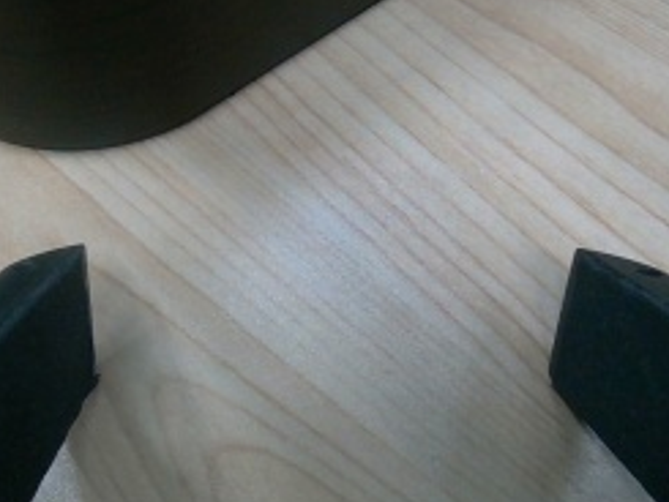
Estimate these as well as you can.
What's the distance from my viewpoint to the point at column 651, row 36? 148 millimeters
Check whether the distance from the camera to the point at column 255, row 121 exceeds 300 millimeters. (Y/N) N
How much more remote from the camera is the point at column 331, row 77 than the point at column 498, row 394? 30 millimeters
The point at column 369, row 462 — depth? 95 millimeters
